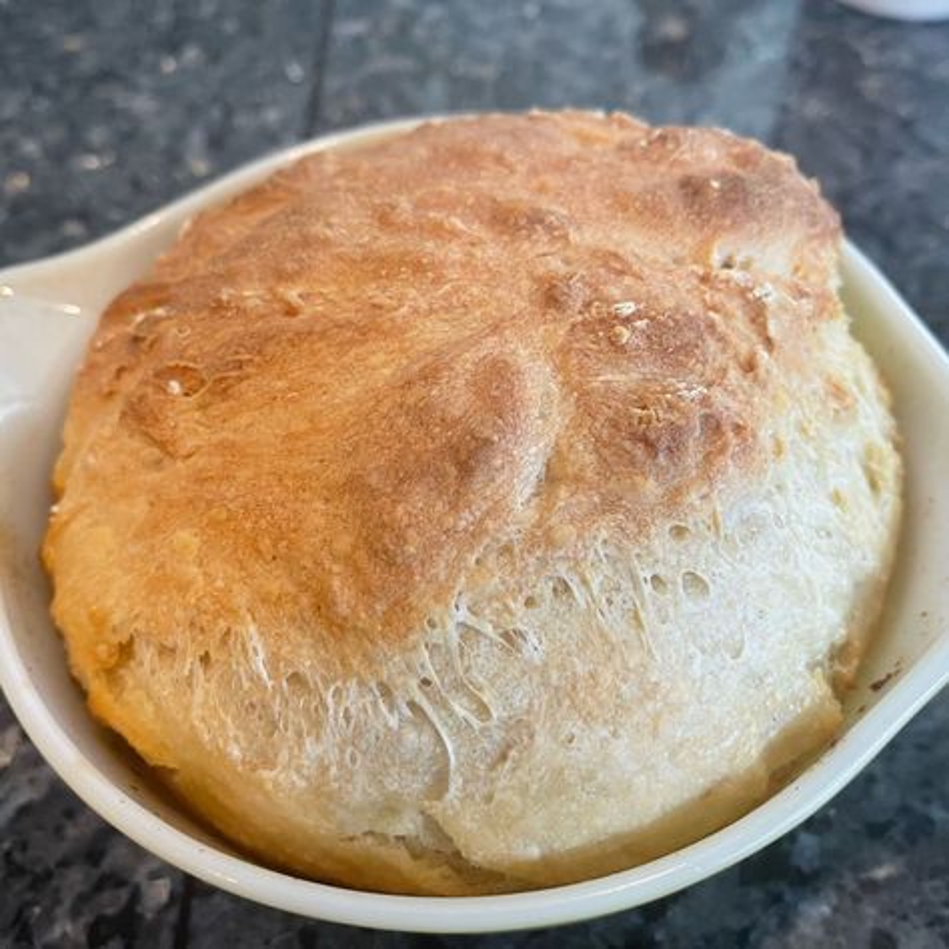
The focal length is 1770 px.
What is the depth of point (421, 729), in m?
0.331
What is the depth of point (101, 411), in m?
0.386
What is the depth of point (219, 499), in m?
0.347
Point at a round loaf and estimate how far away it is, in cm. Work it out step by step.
Location: (483, 503)
Edges: (75, 665), (861, 353)
Size in the image = √((861 − 75)² + (665 − 353)²) = 846 px
Real size ≈ 16.5 cm
Distance from the camera = focal length × real size ÷ size in the image = 1770 × 16.5 ÷ 846 = 34.5 cm
